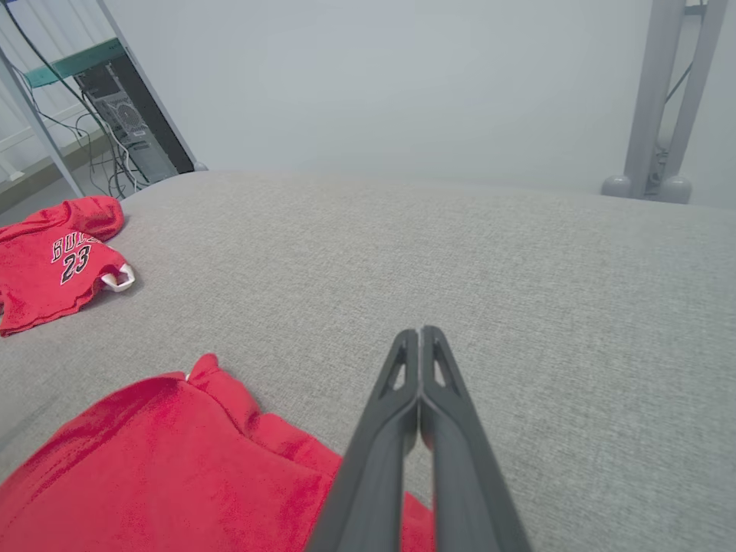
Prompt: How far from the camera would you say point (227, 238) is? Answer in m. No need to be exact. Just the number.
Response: 0.36

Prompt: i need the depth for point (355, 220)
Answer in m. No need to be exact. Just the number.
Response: 0.34

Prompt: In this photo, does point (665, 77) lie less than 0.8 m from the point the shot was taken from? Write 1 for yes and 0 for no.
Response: 1

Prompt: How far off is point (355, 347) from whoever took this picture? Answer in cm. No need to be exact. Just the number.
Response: 22

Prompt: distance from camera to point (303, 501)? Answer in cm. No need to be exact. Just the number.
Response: 15

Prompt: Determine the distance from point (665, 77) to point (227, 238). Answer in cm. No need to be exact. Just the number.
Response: 53

